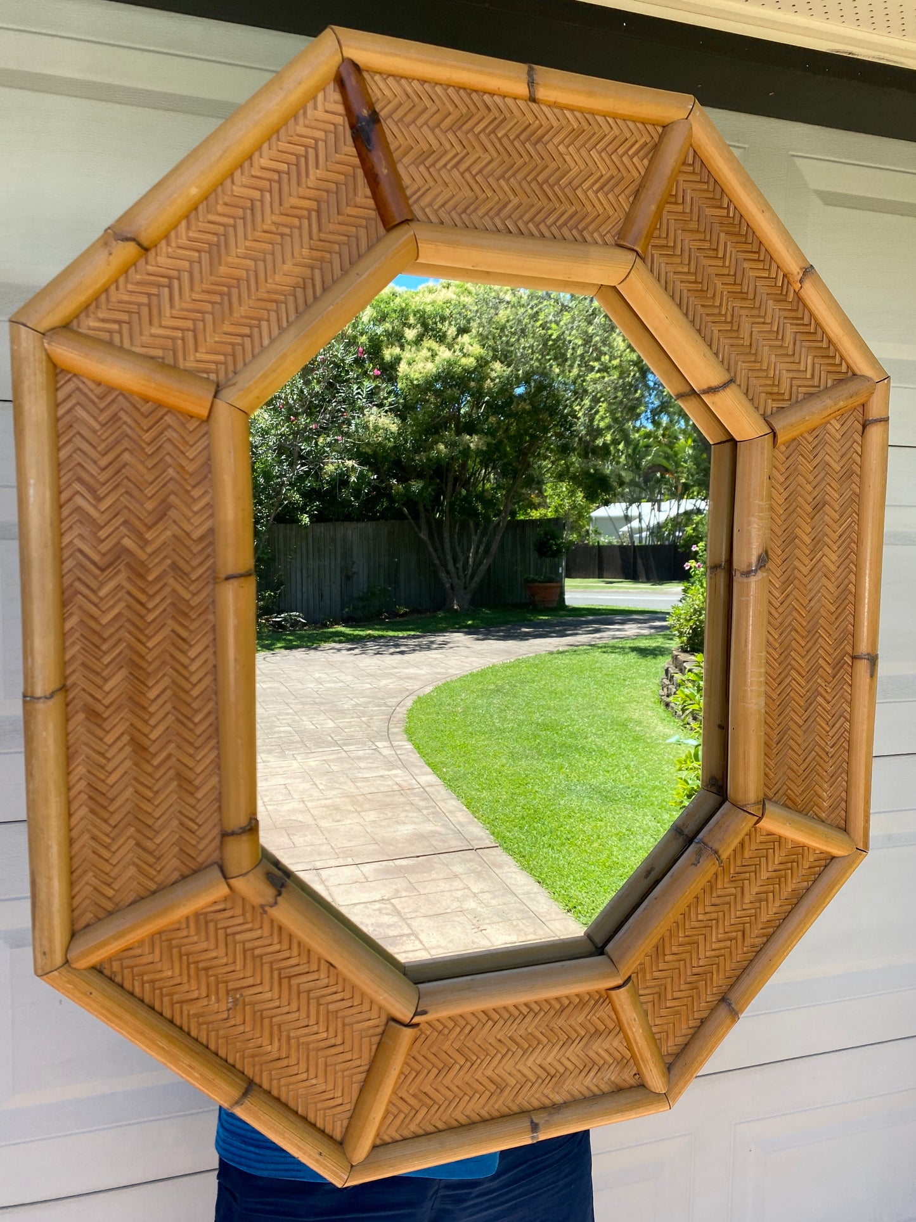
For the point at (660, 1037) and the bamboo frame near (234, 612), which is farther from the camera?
Of the point at (660, 1037) and the bamboo frame near (234, 612), the more remote from the camera is the point at (660, 1037).

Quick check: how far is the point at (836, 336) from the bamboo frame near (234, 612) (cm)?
In the real scene, the point at (836, 336) and the bamboo frame near (234, 612) are separated by 59.0 cm, point to point.

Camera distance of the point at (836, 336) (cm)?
The distance between the lens and the point at (836, 336) is 103.4 cm.

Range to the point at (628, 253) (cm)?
The camera is separated from the point at (628, 253) by 95.5 cm.

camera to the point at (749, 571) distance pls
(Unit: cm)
The point at (749, 571) lies at roughly 101.7 cm from the camera.

